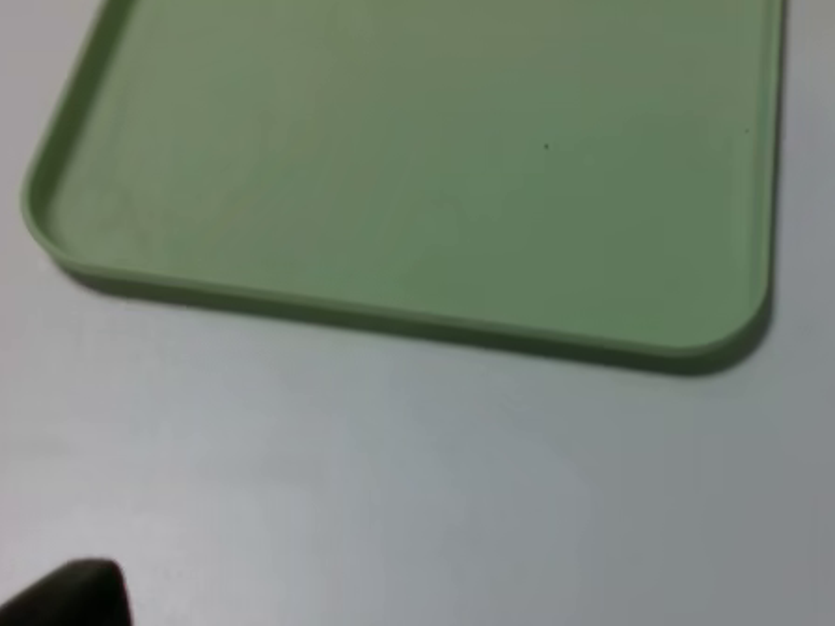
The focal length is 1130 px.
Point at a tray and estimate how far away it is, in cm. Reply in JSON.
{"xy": [433, 103], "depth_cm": 44.8}
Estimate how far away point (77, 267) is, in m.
0.400
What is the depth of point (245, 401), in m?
0.386
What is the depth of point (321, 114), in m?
0.444
